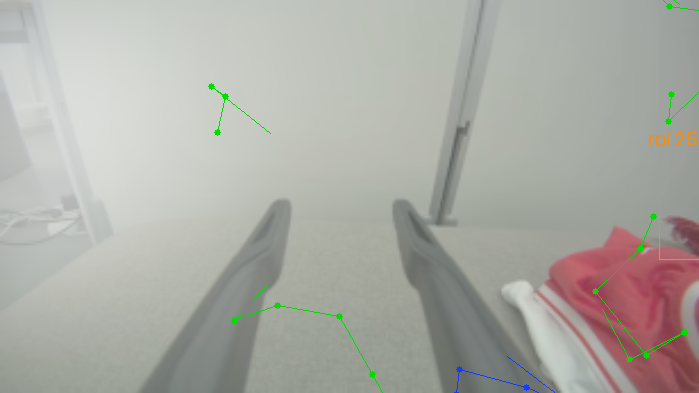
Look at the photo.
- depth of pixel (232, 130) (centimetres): 66.9
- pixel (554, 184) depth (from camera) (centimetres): 70.5
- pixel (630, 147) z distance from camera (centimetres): 65.8
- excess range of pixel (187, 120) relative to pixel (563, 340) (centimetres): 44.1
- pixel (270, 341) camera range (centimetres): 23.7
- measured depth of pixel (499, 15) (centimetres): 55.6
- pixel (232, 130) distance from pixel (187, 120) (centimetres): 11.5
